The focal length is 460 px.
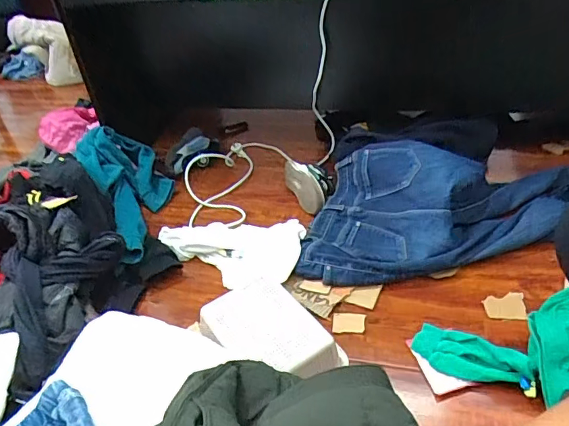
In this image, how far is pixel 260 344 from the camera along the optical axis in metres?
0.767

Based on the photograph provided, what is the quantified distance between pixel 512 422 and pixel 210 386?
1.666 feet

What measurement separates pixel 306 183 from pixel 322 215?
4.53 inches

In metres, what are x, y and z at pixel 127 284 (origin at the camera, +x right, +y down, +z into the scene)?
(-0.337, 0.155, 1.000)

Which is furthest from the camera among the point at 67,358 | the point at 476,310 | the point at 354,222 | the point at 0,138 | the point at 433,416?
the point at 0,138

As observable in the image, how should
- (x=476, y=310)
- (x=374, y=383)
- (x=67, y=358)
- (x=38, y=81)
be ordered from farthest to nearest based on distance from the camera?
(x=38, y=81) > (x=476, y=310) > (x=67, y=358) > (x=374, y=383)

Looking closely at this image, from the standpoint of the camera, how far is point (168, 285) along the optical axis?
102.2 centimetres

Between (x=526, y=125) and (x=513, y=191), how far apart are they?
483mm

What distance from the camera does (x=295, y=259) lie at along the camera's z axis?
96.8 cm

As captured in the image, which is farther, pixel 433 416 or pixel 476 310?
pixel 476 310

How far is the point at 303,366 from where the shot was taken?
0.744 meters

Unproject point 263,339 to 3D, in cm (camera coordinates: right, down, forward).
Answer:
(-3.5, 21.1, 77.4)

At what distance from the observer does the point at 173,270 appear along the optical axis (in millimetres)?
1038

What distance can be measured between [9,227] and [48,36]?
175.4 cm

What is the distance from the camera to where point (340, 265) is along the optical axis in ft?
3.093

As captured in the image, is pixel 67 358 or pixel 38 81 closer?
pixel 67 358

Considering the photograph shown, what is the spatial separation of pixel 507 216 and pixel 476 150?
1.052ft

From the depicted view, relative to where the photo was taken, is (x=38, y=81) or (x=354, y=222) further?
(x=38, y=81)

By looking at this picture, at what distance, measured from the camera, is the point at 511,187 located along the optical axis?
1.107 metres

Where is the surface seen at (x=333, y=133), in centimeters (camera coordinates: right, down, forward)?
(15.1, -24.3, 142.1)

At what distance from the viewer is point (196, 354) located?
0.783 m

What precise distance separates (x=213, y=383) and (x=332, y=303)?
45.8 centimetres

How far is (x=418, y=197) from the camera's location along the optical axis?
3.214 feet
